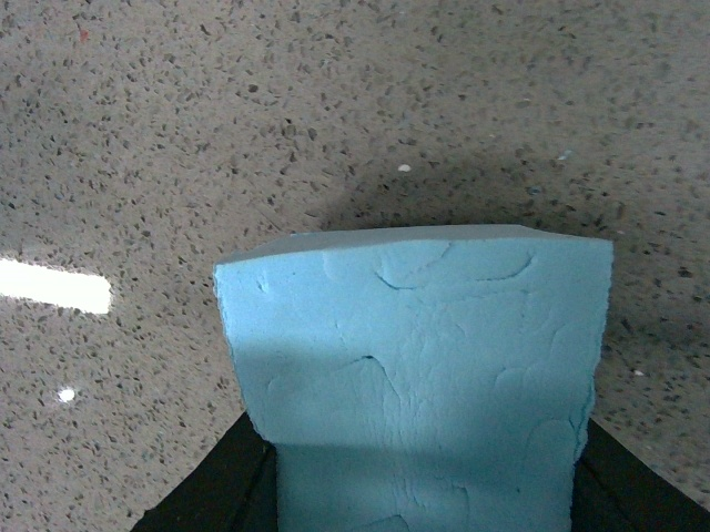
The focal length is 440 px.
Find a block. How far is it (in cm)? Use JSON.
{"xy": [415, 362], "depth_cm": 6.7}
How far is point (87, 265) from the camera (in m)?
0.153
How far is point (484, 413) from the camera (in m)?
0.067
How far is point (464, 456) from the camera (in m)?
0.068
